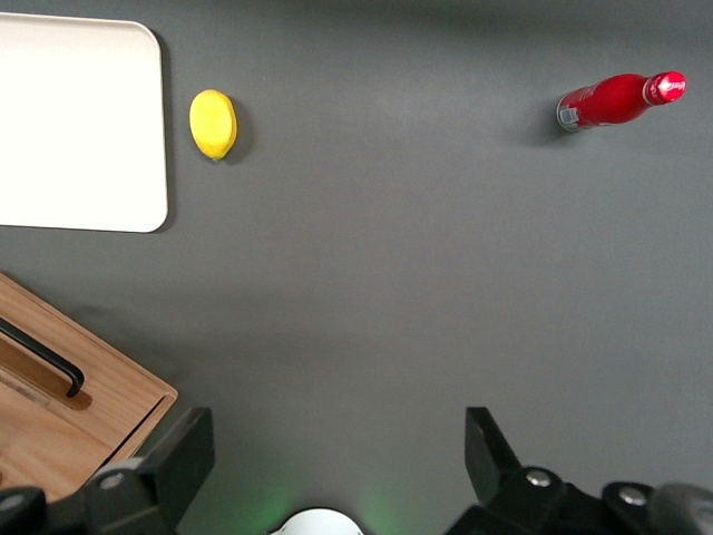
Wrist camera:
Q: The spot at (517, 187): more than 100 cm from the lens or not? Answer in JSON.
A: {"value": false}
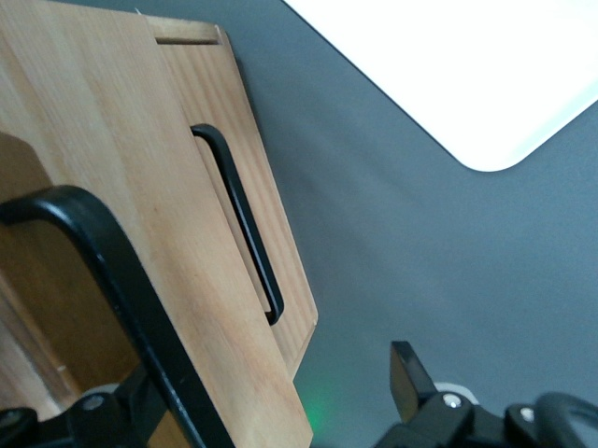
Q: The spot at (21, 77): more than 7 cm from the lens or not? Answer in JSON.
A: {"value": true}
